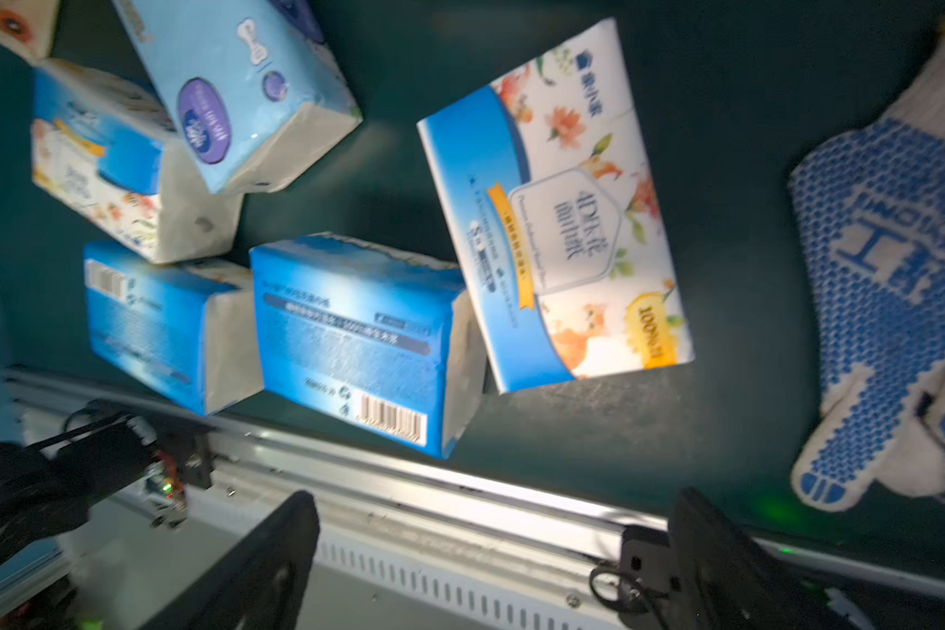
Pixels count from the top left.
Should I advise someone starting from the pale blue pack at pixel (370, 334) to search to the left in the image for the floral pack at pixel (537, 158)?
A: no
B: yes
A
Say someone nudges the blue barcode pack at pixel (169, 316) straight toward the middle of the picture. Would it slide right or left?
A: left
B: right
B
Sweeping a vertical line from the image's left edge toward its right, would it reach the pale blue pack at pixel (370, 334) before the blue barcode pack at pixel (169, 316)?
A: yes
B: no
B
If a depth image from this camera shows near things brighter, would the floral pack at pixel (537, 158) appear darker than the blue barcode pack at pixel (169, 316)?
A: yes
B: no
B
